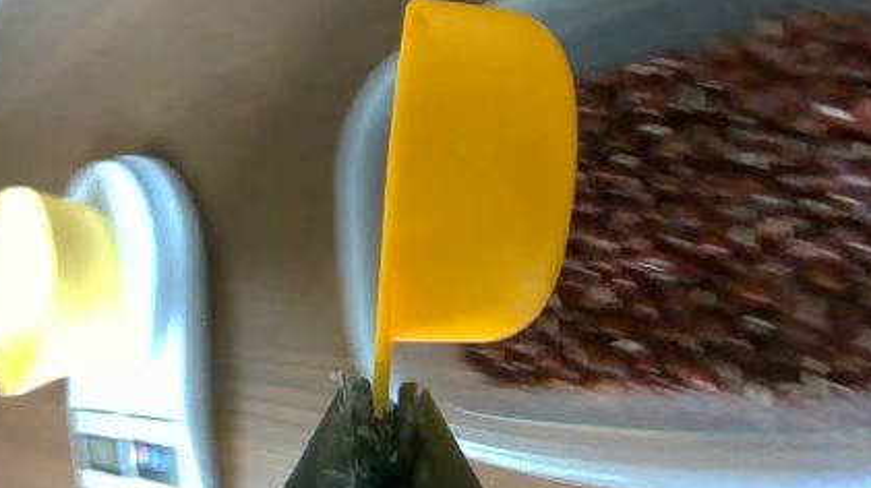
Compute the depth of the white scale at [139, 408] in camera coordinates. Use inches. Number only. 15.8
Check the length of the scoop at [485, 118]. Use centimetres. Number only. 5.9
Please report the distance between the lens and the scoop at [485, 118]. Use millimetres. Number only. 109
